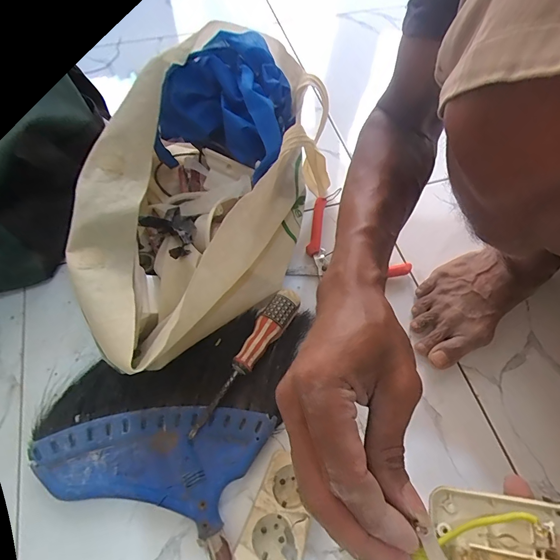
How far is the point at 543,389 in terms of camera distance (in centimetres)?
43.3

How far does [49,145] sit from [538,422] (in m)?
0.64

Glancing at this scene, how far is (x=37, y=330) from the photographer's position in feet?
1.42

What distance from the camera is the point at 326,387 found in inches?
6.60

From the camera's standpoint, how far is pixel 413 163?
32.4 centimetres

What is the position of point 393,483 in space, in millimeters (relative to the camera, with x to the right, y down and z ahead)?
(56, 101, 178)

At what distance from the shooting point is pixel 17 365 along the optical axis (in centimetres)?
41.3

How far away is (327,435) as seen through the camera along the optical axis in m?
0.16

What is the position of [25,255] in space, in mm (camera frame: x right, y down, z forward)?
(-305, -29, 429)

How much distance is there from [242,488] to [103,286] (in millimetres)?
246

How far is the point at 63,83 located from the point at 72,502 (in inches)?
18.75

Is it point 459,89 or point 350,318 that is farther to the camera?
point 350,318

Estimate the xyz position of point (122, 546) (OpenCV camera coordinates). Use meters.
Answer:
(-0.150, 0.254, 0.340)

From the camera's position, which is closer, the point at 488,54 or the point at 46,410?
the point at 488,54

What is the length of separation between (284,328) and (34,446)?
0.28 m

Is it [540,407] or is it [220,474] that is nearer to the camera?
[220,474]

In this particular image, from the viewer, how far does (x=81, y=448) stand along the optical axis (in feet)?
1.20

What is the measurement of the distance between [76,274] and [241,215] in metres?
0.17

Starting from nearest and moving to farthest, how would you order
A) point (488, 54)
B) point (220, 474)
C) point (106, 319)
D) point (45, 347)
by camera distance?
point (488, 54)
point (106, 319)
point (220, 474)
point (45, 347)

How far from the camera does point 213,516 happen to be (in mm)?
332

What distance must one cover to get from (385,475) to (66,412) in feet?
1.14

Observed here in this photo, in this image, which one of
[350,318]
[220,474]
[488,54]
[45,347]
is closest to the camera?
[488,54]

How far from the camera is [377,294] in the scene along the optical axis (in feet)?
0.72
